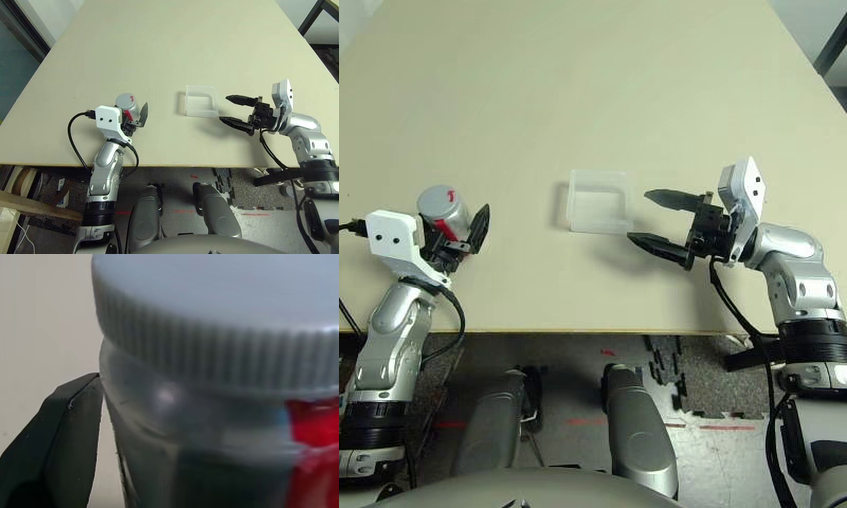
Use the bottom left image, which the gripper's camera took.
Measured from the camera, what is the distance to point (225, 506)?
7.4 cm

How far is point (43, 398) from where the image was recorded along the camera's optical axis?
0.682ft

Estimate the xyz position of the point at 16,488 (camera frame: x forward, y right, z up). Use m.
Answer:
(0.078, -0.030, -0.021)

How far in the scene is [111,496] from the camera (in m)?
0.163

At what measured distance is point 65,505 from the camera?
91 mm

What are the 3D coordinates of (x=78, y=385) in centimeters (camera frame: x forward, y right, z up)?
(11.2, -2.5, -0.1)

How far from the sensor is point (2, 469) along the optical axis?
82 millimetres

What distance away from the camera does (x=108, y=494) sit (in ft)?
0.539

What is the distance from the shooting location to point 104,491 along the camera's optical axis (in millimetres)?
165

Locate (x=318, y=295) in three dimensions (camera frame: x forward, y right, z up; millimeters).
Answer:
(62, 24, 14)

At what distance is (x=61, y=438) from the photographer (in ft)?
0.305

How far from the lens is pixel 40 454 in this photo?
0.281ft
